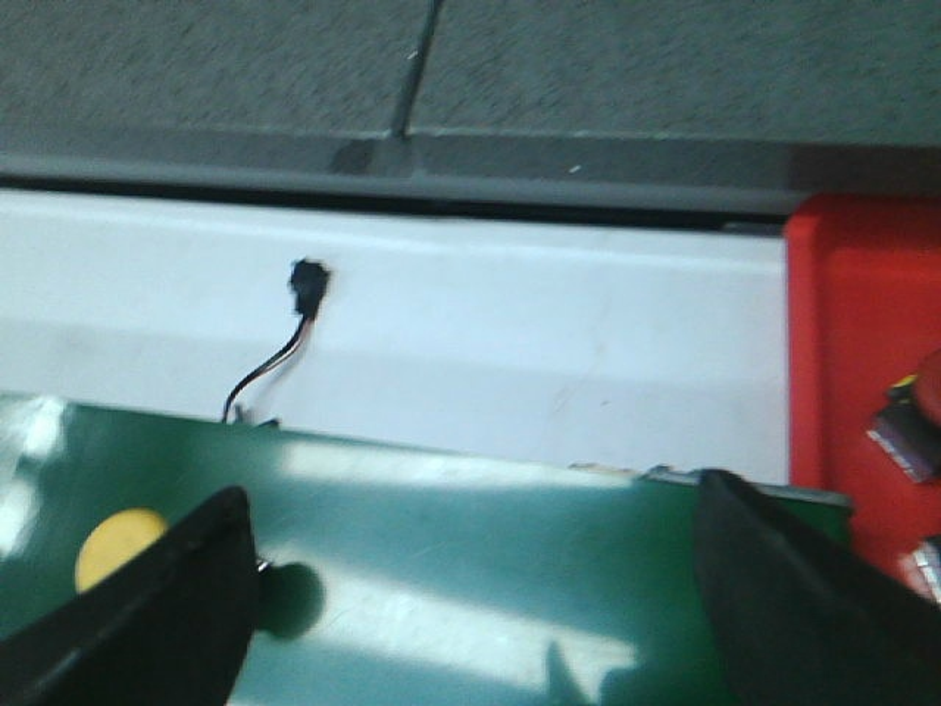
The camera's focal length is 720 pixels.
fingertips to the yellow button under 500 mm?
yes
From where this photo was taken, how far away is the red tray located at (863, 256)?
approximately 399 mm
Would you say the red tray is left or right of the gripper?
right
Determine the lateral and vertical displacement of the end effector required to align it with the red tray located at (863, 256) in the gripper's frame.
212 mm to the right, 28 mm down
